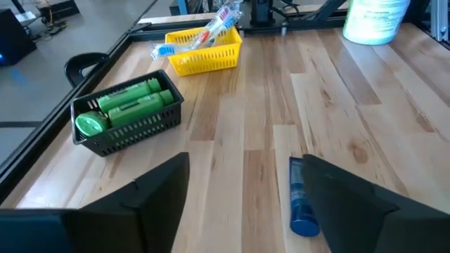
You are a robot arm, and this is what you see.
lateral correction for the blue tube at 305,228 = right
the yellow tray at 205,60 horizontal side vs hand = left
the yellow tray at 205,60 distance to camera = 0.454 m
the blue tube at 305,228 distance along gripper axis = 0.079 m
